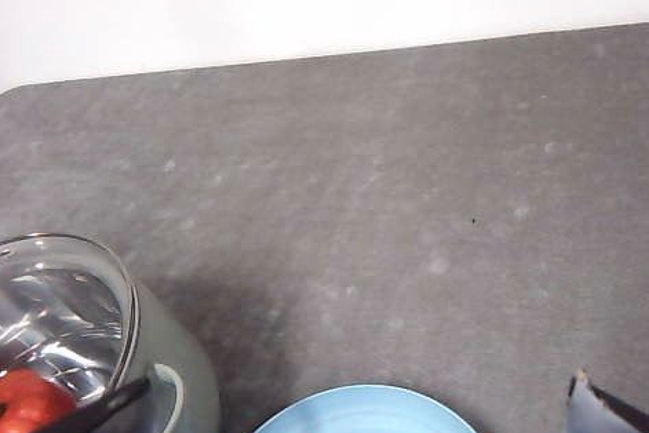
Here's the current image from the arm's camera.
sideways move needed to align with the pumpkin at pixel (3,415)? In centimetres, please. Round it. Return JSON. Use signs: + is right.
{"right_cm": -22}

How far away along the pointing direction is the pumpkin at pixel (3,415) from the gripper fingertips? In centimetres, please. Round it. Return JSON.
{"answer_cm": 21}

